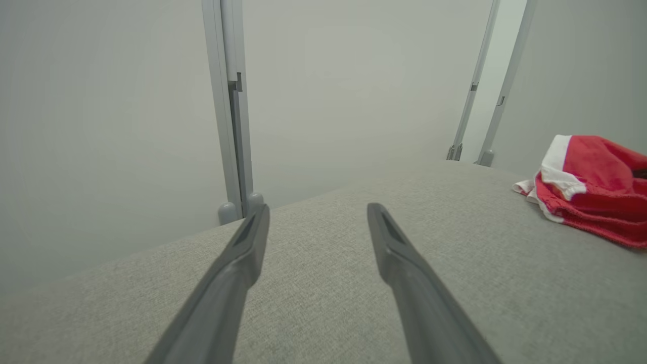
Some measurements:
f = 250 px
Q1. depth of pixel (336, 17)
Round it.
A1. approx. 55 cm

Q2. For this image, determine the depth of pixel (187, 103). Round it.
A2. approx. 43 cm

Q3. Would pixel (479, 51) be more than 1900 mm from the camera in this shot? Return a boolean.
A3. false

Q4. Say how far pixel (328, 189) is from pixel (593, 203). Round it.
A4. approx. 56 cm

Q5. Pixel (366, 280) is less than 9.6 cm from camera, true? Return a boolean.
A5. false

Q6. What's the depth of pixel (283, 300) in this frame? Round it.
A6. approx. 17 cm

